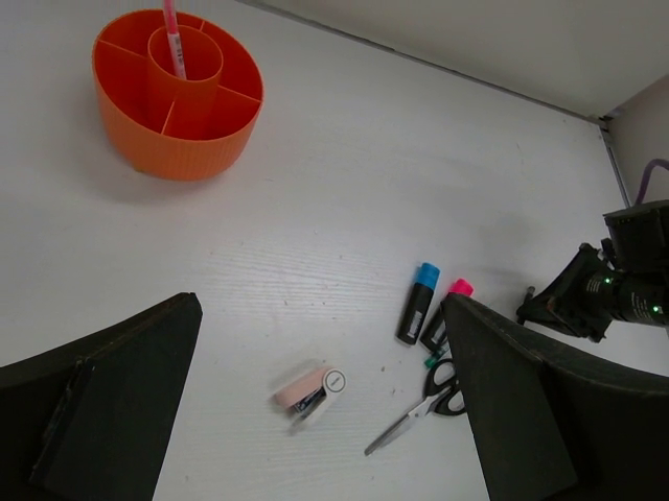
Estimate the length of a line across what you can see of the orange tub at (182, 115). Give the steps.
Real size ≈ 14.5 cm
Opposite edges: (97, 94), (262, 94)
Apparent size = 262 − 97 = 165 px
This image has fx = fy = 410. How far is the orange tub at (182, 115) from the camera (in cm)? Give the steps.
Distance from the camera = focal length × real size / apparent size = 410 × 14.5 / 165 = 36.0 cm
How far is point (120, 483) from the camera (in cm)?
9.7
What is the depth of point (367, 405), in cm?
43.3
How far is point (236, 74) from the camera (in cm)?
42.0
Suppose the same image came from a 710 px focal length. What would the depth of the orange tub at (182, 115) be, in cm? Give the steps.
Distance from the camera = focal length × real size / apparent size = 710 × 14.5 / 165 = 62.4 cm
